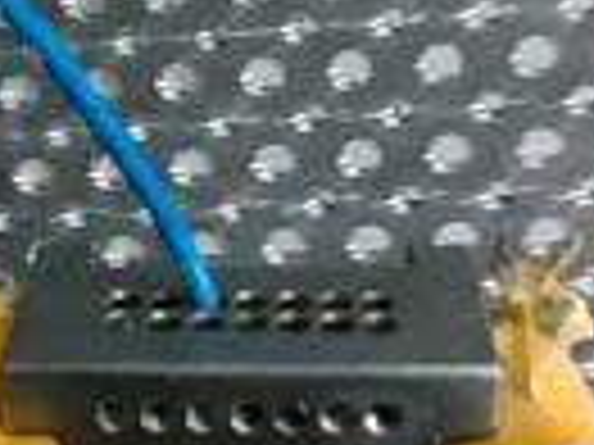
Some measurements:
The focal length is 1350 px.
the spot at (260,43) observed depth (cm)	30.6
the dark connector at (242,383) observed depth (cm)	11.7
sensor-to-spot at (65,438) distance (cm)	12.0
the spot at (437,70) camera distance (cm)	29.9
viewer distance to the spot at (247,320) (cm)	12.4
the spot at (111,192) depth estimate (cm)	32.4
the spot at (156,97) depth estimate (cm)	31.4
